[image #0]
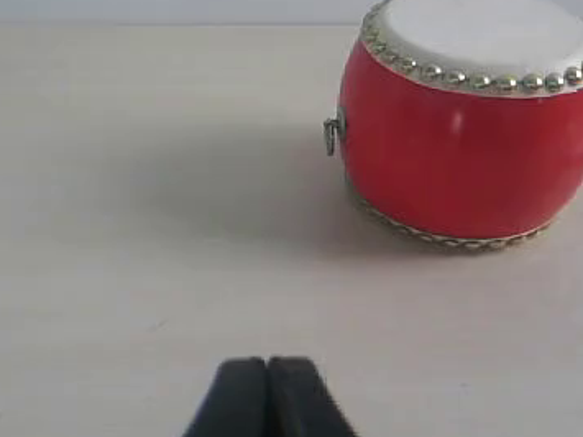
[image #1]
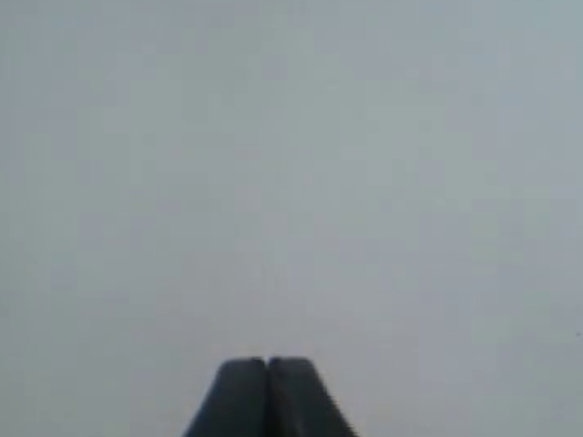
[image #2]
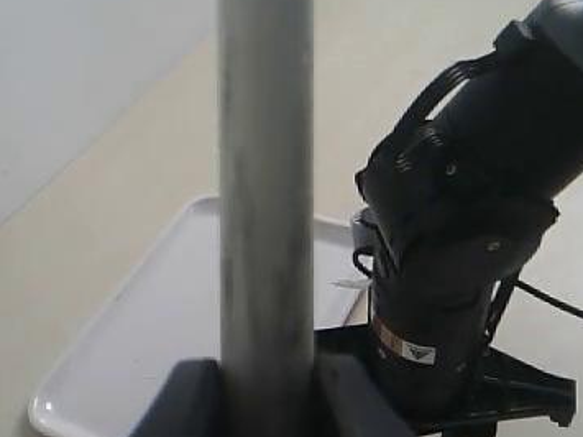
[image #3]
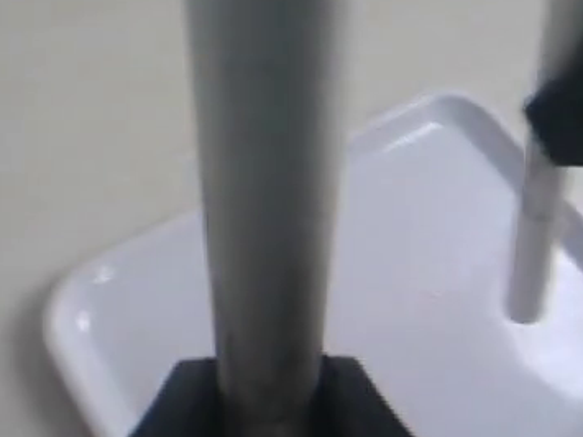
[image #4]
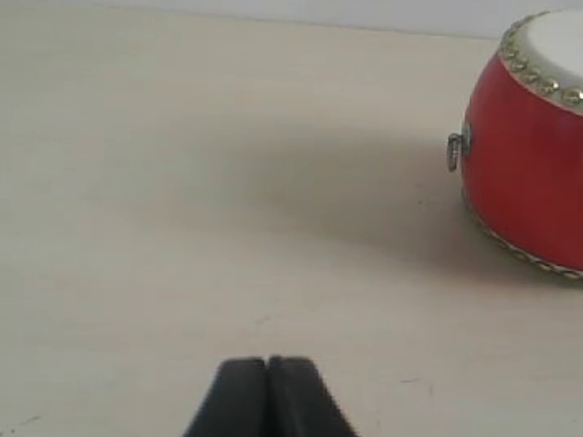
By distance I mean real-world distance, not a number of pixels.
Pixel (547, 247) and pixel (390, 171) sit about 12 centimeters from each other.
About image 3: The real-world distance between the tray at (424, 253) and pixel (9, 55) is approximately 23 centimeters.
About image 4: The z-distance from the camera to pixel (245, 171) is 48 centimeters.
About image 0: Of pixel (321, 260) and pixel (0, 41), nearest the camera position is pixel (321, 260).
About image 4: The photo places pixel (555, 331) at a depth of 39 centimeters.
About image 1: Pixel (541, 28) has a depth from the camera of 68 centimeters.
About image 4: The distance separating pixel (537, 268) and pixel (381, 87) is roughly 21 centimeters.
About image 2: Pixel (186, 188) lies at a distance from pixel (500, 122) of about 48 centimeters.
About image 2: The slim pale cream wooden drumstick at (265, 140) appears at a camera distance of 10 centimeters.
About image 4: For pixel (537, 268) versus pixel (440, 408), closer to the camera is pixel (440, 408).
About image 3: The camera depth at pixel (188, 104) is 41 centimeters.
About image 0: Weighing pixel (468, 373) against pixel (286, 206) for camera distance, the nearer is pixel (468, 373).
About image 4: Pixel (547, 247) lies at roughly 41 centimeters from the camera.
